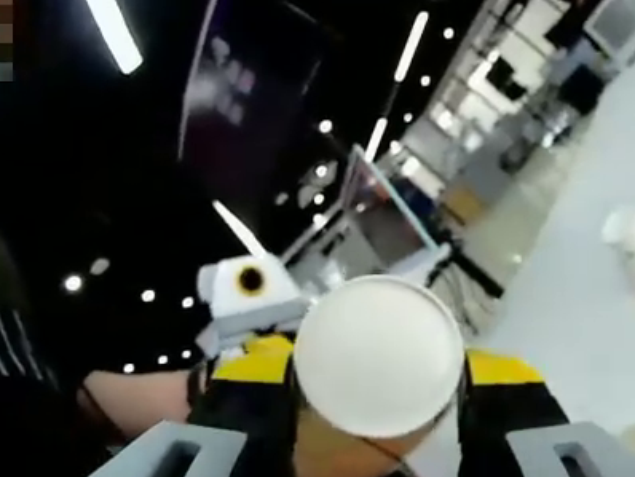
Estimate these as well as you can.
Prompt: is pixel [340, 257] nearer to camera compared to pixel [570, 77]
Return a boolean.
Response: false

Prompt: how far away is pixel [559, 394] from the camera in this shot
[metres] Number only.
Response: 0.25

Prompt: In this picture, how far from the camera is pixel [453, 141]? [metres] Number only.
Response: 5.00

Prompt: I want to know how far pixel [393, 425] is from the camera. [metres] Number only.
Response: 0.09

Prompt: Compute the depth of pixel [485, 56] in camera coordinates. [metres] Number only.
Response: 4.35

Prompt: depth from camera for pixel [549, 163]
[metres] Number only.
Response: 3.52

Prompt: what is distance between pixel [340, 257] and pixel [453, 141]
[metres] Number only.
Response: 2.73

